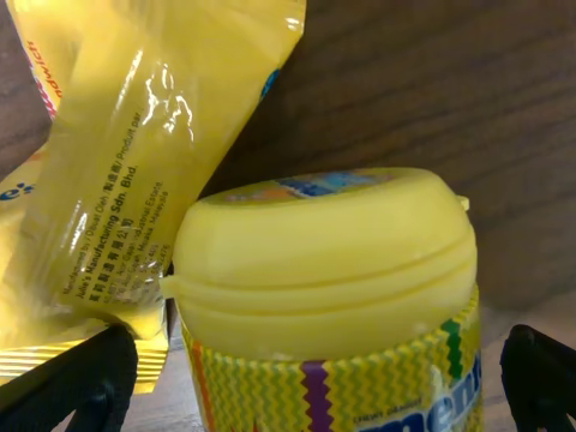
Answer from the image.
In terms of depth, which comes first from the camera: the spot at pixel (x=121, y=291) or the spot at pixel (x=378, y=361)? The spot at pixel (x=378, y=361).
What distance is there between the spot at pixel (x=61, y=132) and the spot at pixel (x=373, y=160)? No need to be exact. ~69 mm.
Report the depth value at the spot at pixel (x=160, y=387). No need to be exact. ~124 mm.
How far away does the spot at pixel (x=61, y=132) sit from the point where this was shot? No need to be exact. ~74 mm.
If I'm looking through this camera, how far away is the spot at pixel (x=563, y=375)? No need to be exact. ~69 mm.
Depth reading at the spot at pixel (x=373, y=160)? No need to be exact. ~100 mm.
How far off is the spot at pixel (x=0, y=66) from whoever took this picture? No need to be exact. ~109 mm.
